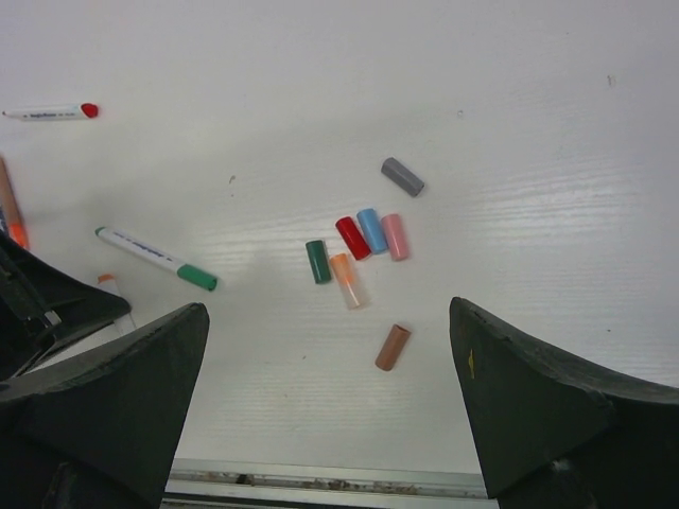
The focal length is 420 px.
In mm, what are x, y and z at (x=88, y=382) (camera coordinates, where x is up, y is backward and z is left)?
(-24, -81, 49)

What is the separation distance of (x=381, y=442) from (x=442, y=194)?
0.174 metres

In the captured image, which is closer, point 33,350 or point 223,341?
point 33,350

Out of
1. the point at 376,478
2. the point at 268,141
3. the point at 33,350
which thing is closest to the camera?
the point at 33,350

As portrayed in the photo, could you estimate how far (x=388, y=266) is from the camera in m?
0.291

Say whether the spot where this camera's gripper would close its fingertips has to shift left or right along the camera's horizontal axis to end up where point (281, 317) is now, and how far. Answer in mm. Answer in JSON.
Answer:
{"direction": "left", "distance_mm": 39}

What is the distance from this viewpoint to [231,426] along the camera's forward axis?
31.7 centimetres

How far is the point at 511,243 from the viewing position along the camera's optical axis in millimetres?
270

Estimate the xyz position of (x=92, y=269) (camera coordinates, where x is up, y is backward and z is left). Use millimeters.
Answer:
(-11, -362, 217)

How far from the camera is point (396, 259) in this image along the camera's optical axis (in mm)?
284

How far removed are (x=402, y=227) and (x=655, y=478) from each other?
0.240 meters

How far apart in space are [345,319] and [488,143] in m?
0.154

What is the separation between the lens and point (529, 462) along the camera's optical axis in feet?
0.281

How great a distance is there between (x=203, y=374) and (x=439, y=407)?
0.592ft

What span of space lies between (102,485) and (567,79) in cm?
31.1

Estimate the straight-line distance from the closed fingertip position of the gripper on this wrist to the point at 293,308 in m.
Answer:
0.164

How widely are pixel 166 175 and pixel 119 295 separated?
0.109 metres

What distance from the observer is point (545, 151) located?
0.878 feet

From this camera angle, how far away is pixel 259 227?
321 mm

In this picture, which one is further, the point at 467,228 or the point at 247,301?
the point at 247,301

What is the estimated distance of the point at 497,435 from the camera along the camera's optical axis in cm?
10.4

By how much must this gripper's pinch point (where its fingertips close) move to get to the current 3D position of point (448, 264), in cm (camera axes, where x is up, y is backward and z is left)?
(1.4, -13.1, -7.7)

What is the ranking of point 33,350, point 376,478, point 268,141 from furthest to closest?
point 268,141, point 376,478, point 33,350

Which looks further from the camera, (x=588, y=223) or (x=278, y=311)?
(x=278, y=311)

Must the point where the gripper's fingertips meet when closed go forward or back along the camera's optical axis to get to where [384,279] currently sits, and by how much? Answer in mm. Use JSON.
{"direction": "forward", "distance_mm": 143}

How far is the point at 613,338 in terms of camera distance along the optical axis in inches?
9.87

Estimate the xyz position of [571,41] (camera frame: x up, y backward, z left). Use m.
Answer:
(0.139, -0.268, -0.149)
